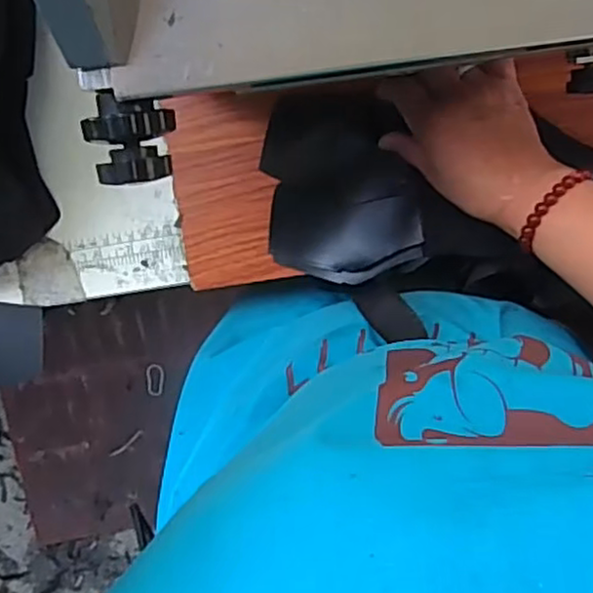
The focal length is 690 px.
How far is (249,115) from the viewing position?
507 mm

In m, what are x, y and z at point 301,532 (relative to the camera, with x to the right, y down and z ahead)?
(0.002, 0.062, 0.195)

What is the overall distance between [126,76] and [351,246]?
0.774 ft

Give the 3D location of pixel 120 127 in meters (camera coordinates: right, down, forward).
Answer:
(-0.087, -0.085, 0.339)

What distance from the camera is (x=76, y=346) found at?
1346 millimetres

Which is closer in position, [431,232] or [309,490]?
[309,490]

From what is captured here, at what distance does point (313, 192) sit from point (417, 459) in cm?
31.7

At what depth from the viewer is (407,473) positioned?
0.680ft

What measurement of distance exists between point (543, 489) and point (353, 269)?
1.067ft

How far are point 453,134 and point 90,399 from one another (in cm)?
110.7

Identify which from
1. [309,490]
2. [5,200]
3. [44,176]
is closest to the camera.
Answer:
[309,490]

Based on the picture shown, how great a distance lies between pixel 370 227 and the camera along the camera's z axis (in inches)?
19.89

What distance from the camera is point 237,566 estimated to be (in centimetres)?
19.3

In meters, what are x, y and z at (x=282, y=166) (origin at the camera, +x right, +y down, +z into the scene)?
(-0.010, -0.096, 0.492)

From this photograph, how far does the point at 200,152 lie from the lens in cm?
51.5

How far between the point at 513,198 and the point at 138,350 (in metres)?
1.020

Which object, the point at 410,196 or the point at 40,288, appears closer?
the point at 410,196

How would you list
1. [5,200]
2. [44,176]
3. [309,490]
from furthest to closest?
[44,176], [5,200], [309,490]

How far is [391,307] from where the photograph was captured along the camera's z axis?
0.407 meters

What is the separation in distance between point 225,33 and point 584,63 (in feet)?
0.670

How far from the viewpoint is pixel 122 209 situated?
538 millimetres

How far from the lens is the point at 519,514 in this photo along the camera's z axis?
0.188 metres
